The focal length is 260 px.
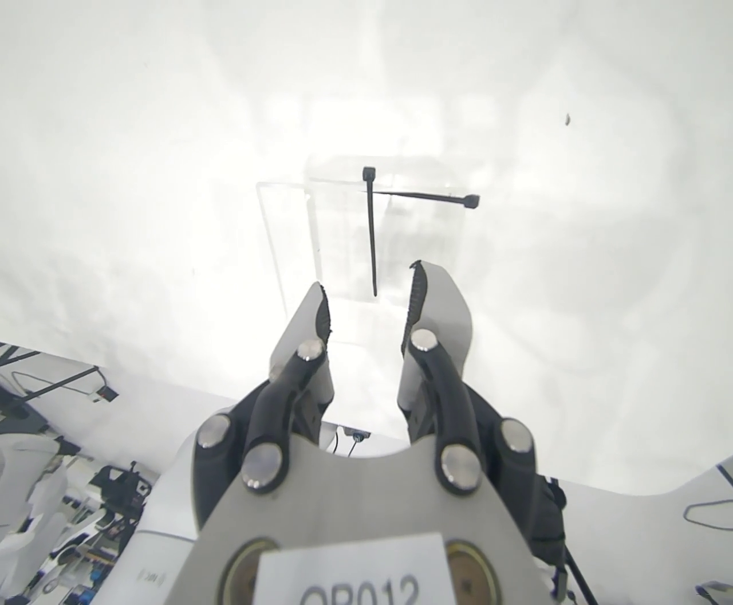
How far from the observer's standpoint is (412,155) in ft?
0.442

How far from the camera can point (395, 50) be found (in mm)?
115

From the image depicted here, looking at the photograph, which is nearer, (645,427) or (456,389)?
(456,389)

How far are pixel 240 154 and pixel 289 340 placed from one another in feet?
0.422

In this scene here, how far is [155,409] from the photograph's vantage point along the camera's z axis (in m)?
1.780

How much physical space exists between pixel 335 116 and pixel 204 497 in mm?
157

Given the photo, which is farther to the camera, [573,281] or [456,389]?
[573,281]

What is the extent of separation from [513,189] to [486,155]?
0.075 feet

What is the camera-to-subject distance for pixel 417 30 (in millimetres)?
110

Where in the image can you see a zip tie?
(372,229)

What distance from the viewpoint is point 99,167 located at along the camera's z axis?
0.177 m

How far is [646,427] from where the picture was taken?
19.5 centimetres

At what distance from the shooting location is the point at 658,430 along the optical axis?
19.4cm

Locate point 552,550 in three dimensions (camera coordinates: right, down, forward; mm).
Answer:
(453, 727, 693)

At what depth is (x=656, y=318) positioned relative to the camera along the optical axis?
152mm

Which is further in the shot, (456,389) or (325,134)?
(325,134)

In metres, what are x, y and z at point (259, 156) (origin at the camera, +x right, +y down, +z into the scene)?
(-0.076, -0.076, 0.153)

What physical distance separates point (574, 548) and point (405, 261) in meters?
2.958
